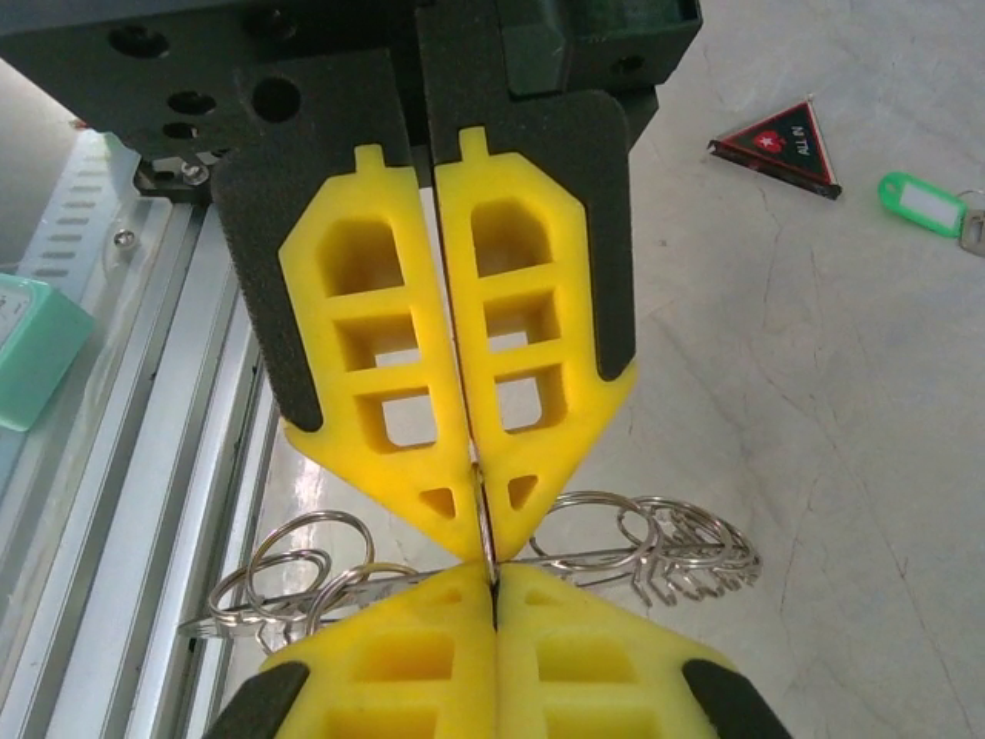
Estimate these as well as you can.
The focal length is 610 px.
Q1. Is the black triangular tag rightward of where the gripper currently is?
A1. Yep.

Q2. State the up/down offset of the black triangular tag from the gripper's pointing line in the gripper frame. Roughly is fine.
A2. 4 centimeters up.

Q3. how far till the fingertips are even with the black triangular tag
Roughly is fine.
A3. 27 centimeters.

